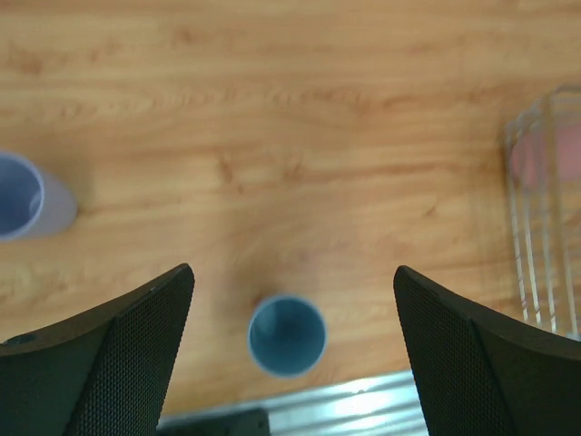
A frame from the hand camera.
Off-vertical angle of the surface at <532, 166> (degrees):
1°
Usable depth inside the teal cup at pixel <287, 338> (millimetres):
96 millimeters
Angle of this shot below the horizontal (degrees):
80°
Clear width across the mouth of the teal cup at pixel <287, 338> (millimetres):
71 millimeters
